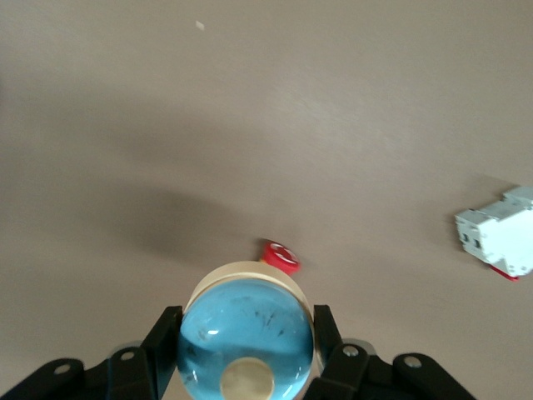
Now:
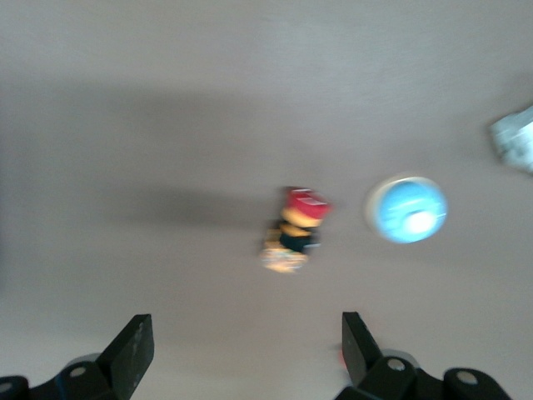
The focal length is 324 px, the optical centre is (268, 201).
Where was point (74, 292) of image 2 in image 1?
[30, 307]
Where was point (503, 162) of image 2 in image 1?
[464, 249]
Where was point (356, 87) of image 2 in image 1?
[341, 162]
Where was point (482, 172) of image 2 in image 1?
[442, 256]
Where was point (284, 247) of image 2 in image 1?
hidden
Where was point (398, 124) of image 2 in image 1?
[373, 200]
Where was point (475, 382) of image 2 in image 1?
on the gripper
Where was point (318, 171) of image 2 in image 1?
[295, 229]
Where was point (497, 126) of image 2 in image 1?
[461, 216]
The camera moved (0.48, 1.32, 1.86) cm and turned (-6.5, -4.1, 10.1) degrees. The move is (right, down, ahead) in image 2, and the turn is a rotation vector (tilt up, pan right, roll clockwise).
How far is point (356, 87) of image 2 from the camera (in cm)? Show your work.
Match in image 1: (341, 162)
Lens distortion: small
With the camera's turn undone = (341, 162) rotated by (6.5, 4.1, -10.1) degrees = (356, 108)
Shift in y = 108 - 87 = 21 px
Pixels from centre = 108 - 201 = -93 px
Depth = (focal length × move down - pixels from centre × move ahead) / shift = (324 × 1.32 - (-93) × 1.86) / 21 = (427.68 - (-172.98)) / 21 = 600.66 / 21 = 28.6 cm
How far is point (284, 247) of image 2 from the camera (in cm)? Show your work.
Match in image 1: hidden, so can't triangulate
Depth by eye ≈ 29.9 cm
